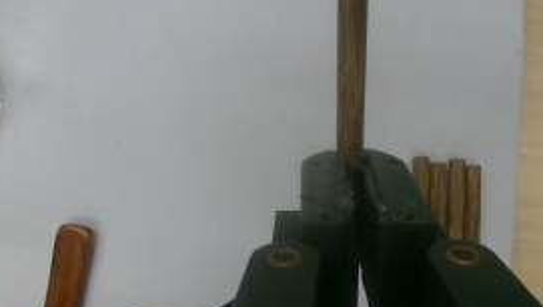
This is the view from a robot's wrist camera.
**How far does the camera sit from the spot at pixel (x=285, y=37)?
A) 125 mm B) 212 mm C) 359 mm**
B

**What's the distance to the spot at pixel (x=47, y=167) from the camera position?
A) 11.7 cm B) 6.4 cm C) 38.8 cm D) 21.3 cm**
D

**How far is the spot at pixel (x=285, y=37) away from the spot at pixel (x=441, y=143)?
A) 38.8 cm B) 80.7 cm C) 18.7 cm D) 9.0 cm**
D

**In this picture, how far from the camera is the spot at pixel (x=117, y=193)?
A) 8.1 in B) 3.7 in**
A

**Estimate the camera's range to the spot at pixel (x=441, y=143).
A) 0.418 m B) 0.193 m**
B

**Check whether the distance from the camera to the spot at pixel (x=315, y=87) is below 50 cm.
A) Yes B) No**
A

